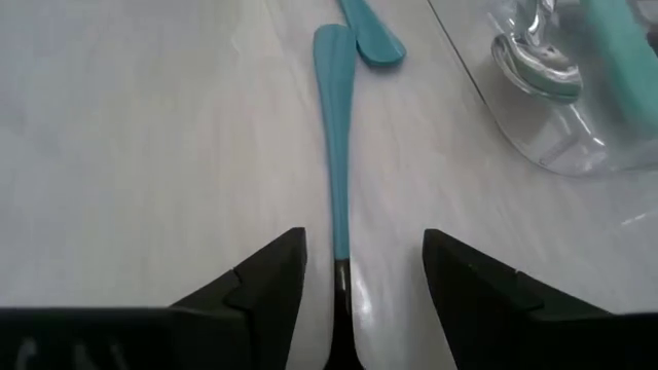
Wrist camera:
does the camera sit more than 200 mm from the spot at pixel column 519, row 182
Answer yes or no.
no
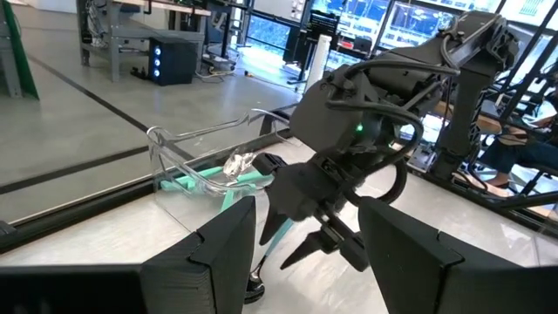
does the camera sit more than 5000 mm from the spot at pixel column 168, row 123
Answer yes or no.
no
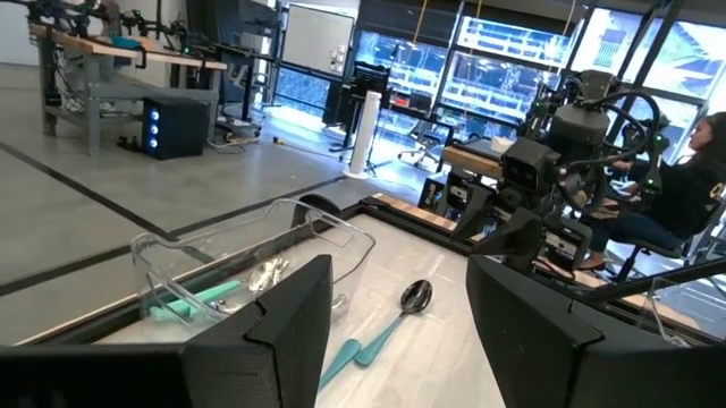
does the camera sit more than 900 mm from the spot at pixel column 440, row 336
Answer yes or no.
no
